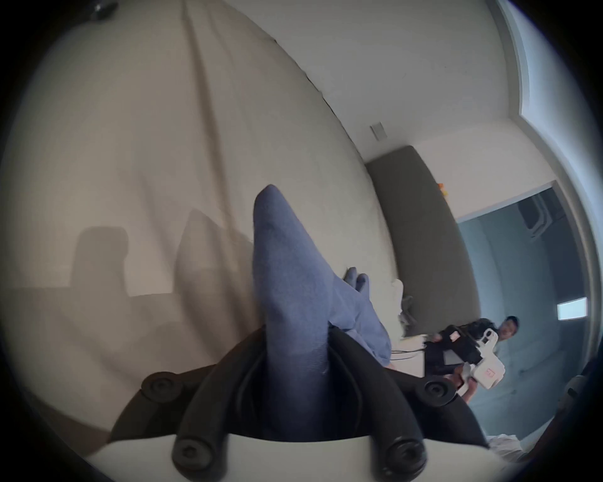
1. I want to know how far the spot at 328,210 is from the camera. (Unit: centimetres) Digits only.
41.6
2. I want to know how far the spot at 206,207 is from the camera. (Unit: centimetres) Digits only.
15.7
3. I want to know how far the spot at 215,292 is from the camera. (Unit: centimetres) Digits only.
14.4
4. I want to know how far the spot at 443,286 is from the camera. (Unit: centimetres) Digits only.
82.2
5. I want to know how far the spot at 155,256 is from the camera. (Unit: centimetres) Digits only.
10.9
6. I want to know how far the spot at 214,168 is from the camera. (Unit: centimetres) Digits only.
17.3
